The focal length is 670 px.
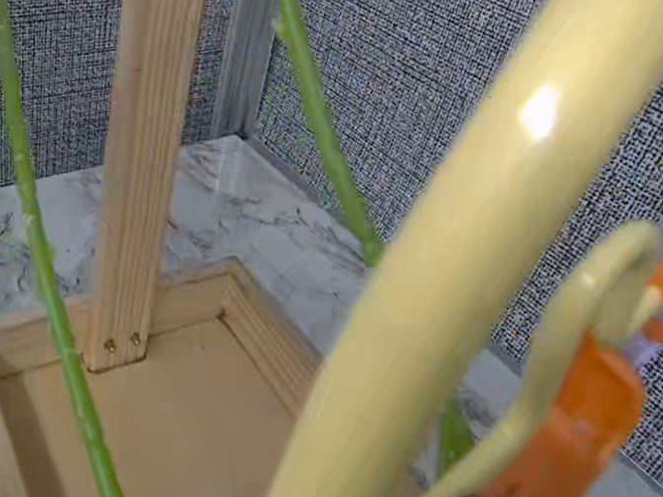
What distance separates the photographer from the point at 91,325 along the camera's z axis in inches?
18.97

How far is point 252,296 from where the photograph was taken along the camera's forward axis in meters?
0.552

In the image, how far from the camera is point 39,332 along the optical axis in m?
0.472

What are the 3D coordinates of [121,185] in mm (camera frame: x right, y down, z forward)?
(-136, -38, 412)

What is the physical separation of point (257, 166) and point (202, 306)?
0.278 metres

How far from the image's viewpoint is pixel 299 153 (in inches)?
32.37

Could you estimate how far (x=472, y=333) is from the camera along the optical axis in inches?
2.87

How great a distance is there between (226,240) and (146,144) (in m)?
0.285

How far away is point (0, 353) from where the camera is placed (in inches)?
17.92

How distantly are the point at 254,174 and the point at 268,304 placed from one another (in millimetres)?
267

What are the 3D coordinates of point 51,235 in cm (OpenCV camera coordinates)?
(-27.2, -1.1, 60.6)

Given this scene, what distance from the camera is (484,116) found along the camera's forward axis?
7.1cm

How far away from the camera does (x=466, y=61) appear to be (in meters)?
0.664

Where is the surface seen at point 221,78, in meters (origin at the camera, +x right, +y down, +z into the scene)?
(-0.136, -0.194, 0.791)

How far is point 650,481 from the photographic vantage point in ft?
1.989
